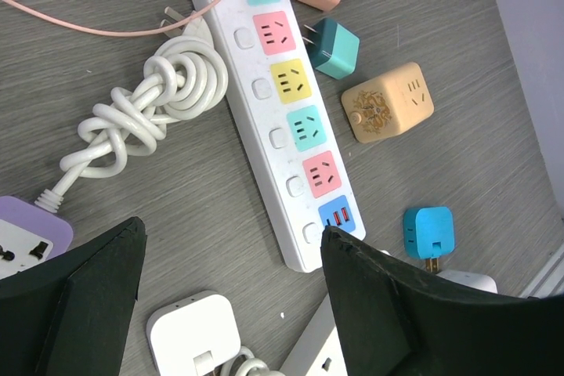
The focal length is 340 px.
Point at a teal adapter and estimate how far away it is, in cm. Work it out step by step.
Pixel: (333, 43)
Edge pixels: (308, 32), (355, 65)
Size in the image = √((355 − 308)² + (65 − 32)²) = 57 px
True size ≈ 5.5 cm
Distance = focal length × true size / size in the image = 340 × 5.5 / 57 = 32.8 cm
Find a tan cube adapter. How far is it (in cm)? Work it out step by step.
Pixel: (388, 103)
Edge pixels: (377, 77), (401, 133)
Size in the image = √((401 − 377)² + (133 − 77)²) = 61 px
True size ≈ 5.5 cm
Distance = focal length × true size / size in the image = 340 × 5.5 / 61 = 30.7 cm
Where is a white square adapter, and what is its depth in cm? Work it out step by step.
Pixel: (192, 327)
Edge pixels: (151, 347), (236, 324)
Size in the image = √((236 − 151)² + (347 − 324)²) = 88 px
True size ≈ 6.5 cm
Distance = focal length × true size / size in the image = 340 × 6.5 / 88 = 25.1 cm
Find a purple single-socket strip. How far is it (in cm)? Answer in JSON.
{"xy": [26, 215], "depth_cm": 19.6}
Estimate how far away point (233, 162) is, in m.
0.29
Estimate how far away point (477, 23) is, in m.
0.47
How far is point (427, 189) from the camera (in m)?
0.40
